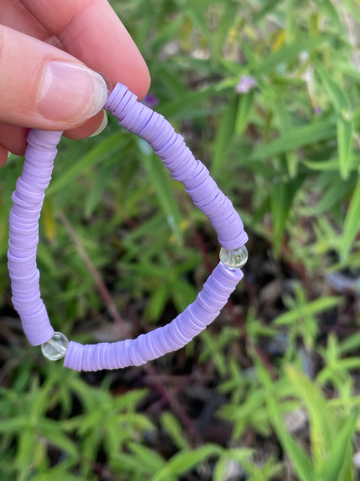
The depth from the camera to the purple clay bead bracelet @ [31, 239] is eleven centimetres.
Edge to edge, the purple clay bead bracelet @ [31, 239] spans five centimetres.
